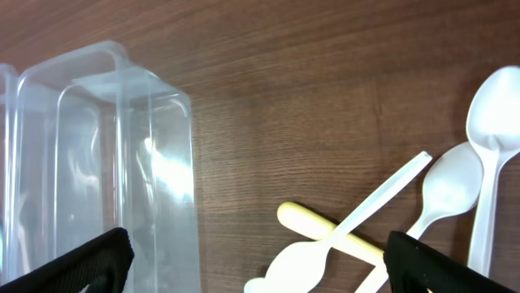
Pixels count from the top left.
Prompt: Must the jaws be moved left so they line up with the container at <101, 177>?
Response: Yes.

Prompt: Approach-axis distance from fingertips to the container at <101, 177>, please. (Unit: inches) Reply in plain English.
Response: The along-axis distance from the fingertips to the container at <101, 177> works out to 8.0 in.

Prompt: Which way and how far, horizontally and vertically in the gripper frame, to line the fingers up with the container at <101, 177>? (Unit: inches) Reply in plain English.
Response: The in-plane displacement from the gripper axis to the container at <101, 177> amounts to 7.6 in to the left and 3.9 in down.

